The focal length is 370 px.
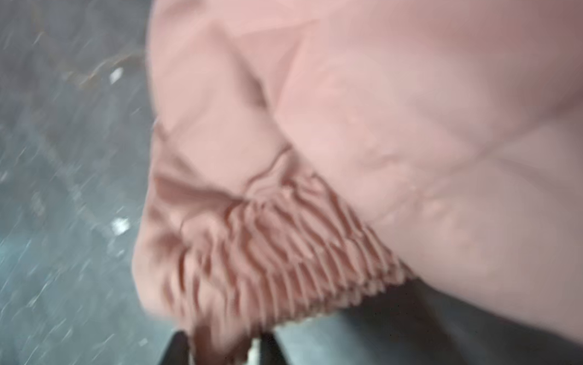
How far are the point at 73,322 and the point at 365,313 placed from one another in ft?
0.479

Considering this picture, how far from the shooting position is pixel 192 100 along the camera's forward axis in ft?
0.435

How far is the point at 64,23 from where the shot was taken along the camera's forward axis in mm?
209

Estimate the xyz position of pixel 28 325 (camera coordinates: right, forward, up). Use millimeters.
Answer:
(-148, 191, -76)

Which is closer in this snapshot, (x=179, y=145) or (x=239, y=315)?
(x=239, y=315)

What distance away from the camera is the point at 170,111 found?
0.451 ft

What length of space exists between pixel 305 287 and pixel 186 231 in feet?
0.126

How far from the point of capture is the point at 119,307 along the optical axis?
0.581 feet

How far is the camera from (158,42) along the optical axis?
15.5 cm

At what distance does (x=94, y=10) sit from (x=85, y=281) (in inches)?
5.97

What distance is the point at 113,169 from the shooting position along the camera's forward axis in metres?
0.187

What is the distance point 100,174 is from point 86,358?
0.290ft

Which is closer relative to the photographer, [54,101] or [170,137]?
[170,137]

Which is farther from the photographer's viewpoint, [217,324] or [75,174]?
[75,174]

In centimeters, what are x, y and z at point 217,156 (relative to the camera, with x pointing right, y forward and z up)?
(-2.6, 12.5, 0.9)

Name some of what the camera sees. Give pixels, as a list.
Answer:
- pink shorts (437, 53)

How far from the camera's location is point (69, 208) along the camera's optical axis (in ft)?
0.630

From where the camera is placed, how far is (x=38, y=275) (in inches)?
7.58
